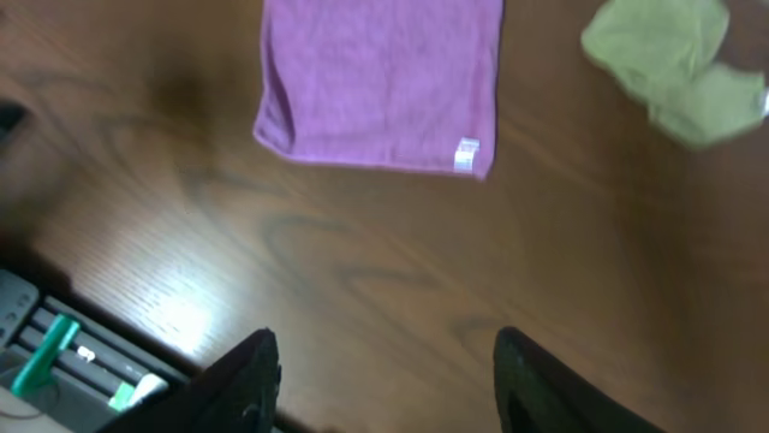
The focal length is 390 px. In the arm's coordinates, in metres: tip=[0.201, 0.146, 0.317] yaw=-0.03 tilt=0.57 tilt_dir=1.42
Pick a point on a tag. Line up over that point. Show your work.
Tag: at (469, 146)
Going straight down, the gripper lands at: (359, 288)
Offset right in the picture ≈ 0.123 m
Offset up in the picture ≈ 0.159 m
Picture right, in the arm's axes = (cos(yaw), sin(yaw)) = (cos(-0.03), sin(-0.03)) = (1.000, -0.030)
Picture up, in the arm's axes = (-sin(yaw), cos(yaw)) = (0.030, 1.000)
Move = offset right × picture right + offset up × picture up = 0.123 × (1.000, -0.030) + 0.159 × (0.030, 1.000) = (0.128, 0.155) m
New position = tip + move = (0.201, 0.146) + (0.128, 0.155) = (0.329, 0.301) m
Length of the move = √(0.128² + 0.155²) = 0.201 m
Already lined up (within 0.02 m)? 0.201 ≥ 0.02, so no
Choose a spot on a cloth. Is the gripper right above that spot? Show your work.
Cloth: at (380, 65)
Going straight down, the gripper lands at: (359, 288)
Offset right in the picture ≈ 0.021 m
Offset up in the picture ≈ 0.251 m
Picture right, in the arm's axes = (cos(yaw), sin(yaw)) = (cos(-0.03), sin(-0.03)) = (1.000, -0.030)
Picture up, in the arm's axes = (-sin(yaw), cos(yaw)) = (0.030, 1.000)
Move = offset right × picture right + offset up × picture up = 0.021 × (1.000, -0.030) + 0.251 × (0.030, 1.000) = (0.029, 0.250) m
New position = tip + move = (0.201, 0.146) + (0.029, 0.250) = (0.230, 0.396) m
Length of the move = √(0.029² + 0.250²) = 0.252 m
Lined up (within 0.02 m)? 0.252 ≥ 0.02, so no
